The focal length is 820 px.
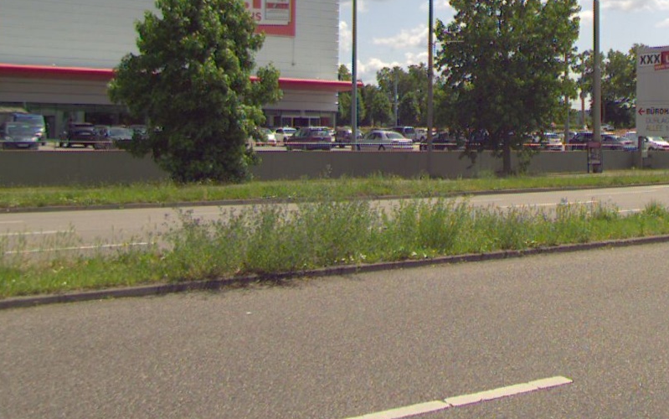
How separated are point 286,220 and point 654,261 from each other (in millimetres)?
3736

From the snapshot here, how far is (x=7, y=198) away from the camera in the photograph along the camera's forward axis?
19.7 m

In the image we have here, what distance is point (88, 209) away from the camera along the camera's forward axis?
1784 cm

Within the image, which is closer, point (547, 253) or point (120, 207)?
point (547, 253)

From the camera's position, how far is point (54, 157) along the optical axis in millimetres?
31011

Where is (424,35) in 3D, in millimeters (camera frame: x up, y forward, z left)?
(6201, 30101, -3372)

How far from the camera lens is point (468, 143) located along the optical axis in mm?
33484

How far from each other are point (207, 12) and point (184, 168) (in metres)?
4.76

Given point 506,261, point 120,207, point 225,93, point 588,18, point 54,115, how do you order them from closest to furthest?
1. point 506,261
2. point 120,207
3. point 225,93
4. point 588,18
5. point 54,115

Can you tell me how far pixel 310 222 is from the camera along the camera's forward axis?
8.29m

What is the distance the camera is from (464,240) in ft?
29.4

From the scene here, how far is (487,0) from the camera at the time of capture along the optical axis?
103 ft

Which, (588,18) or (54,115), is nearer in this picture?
(588,18)

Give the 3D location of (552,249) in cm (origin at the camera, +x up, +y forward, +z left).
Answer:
(-42, 906, -243)

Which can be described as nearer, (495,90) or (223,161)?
(223,161)

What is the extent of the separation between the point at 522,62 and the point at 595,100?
4.50 meters

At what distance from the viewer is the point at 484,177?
25821mm

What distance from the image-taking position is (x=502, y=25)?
33.2 m

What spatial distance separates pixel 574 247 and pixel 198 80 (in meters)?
18.4

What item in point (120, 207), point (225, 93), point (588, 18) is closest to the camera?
point (120, 207)

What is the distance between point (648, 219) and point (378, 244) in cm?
404

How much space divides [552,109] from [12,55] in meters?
62.3

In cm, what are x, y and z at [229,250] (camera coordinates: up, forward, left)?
(-34, 778, 94)
